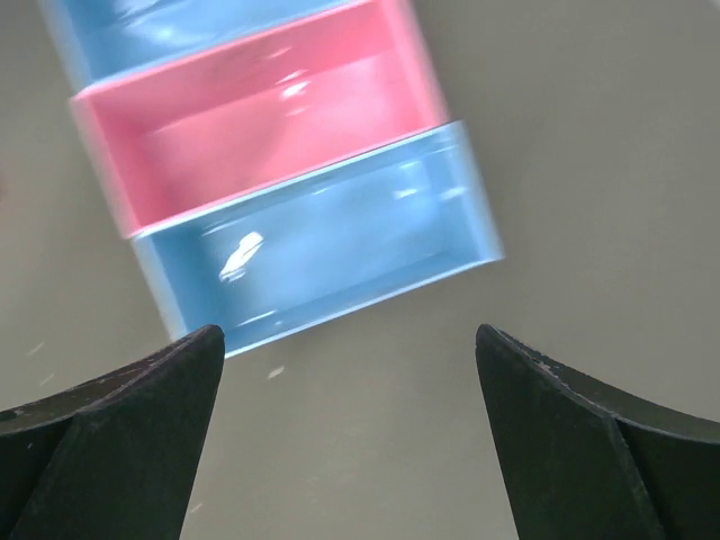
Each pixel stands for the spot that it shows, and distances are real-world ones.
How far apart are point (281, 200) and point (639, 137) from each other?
0.823 ft

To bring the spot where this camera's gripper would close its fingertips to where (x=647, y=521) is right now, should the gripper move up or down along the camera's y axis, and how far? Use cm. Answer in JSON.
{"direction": "down", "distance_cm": 1.7}

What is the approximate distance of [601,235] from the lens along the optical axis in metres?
0.30

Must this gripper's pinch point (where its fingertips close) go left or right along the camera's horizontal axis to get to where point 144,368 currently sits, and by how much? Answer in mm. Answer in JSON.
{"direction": "left", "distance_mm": 46}

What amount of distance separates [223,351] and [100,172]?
0.20m

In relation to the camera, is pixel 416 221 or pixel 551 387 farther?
pixel 416 221

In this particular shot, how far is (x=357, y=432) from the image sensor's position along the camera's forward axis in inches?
11.78

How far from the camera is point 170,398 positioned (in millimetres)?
106

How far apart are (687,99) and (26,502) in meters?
0.40

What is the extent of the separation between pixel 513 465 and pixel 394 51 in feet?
0.76

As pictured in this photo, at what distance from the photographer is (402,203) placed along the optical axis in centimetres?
29.3

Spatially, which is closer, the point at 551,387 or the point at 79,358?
the point at 551,387

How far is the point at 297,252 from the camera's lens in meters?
0.29

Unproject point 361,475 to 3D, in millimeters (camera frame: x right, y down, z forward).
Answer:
(1, 138, 301)

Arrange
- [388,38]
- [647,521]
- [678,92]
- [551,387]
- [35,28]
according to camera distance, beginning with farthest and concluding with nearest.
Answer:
[678,92]
[35,28]
[388,38]
[551,387]
[647,521]

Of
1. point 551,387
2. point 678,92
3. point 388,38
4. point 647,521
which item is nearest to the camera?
point 647,521

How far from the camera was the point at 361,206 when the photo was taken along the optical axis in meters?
0.29

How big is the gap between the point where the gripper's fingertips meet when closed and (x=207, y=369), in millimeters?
46

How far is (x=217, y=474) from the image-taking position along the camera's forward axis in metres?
0.29

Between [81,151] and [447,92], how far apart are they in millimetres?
241

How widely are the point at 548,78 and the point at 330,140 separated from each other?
0.509 feet

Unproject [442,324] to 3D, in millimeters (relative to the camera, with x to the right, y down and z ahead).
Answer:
(56, 34, 300)

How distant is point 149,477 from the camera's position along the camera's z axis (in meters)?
0.10

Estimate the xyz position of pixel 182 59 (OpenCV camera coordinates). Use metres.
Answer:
(-0.090, -0.110, 0.223)

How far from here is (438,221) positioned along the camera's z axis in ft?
0.97

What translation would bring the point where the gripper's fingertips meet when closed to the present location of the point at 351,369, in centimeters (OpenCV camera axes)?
(-0.2, 4.4, 14.8)

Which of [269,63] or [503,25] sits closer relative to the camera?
[269,63]
